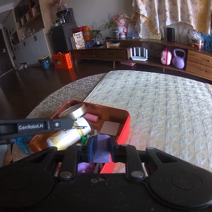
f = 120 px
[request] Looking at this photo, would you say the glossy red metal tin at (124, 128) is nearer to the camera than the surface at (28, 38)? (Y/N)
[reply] Y
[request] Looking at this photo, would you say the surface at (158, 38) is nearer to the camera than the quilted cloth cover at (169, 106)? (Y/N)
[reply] N
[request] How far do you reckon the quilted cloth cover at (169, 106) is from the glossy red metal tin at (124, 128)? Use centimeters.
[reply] 21.2cm
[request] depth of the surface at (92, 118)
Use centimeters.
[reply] 33.1cm
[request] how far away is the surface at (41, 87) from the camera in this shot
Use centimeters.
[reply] 178.2cm
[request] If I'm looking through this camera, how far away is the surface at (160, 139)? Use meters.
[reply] 0.269m
